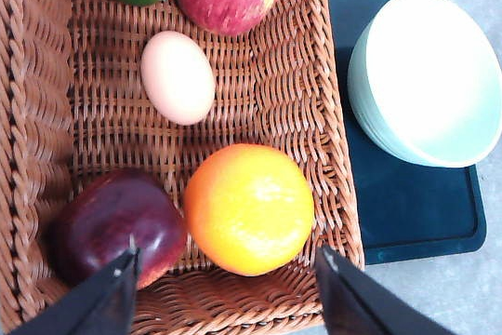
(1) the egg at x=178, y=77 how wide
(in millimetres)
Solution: 42
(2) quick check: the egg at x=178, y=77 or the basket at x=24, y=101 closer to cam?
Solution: basket
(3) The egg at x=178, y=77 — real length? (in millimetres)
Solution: 59
